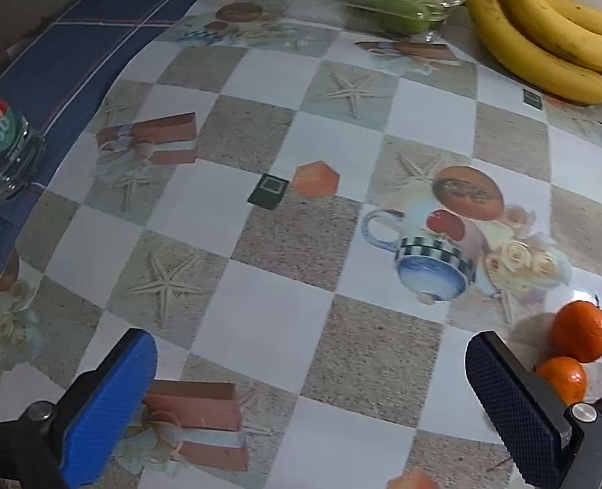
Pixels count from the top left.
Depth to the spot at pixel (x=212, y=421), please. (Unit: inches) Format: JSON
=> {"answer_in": 7.1}
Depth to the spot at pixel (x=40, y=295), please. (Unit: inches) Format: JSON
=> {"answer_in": 8.5}
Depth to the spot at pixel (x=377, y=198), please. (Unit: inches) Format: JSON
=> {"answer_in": 9.1}
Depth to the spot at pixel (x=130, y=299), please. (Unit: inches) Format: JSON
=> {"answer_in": 8.4}
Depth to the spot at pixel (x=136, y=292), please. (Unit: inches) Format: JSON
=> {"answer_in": 8.5}
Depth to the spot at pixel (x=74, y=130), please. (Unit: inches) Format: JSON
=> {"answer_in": 11.0}
